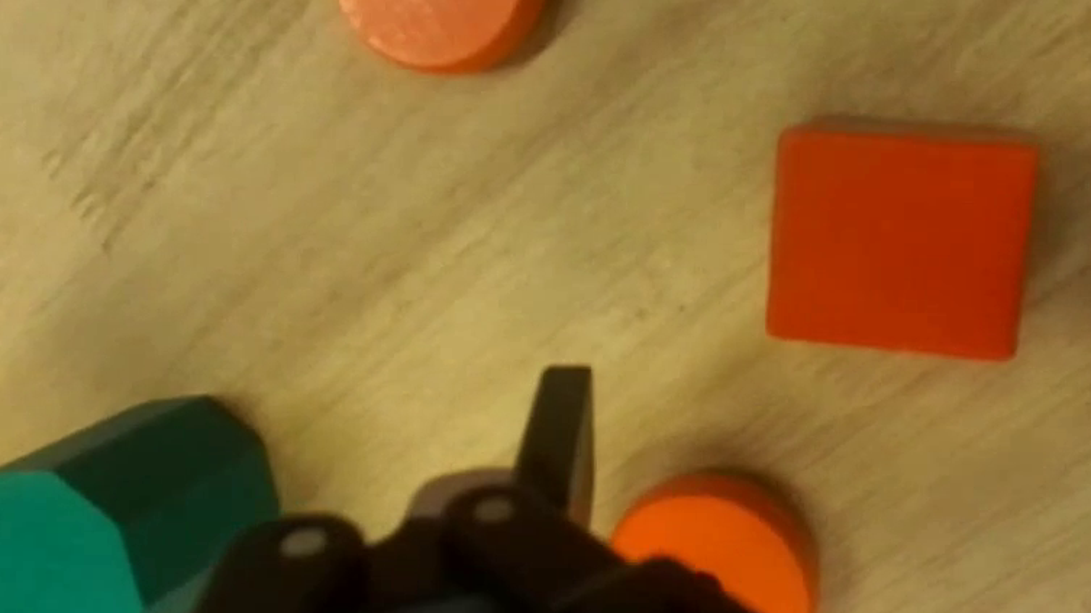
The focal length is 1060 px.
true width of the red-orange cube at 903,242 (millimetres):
32
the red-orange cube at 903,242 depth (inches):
5.4
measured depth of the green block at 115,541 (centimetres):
17.4
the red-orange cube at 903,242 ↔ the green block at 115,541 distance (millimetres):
135
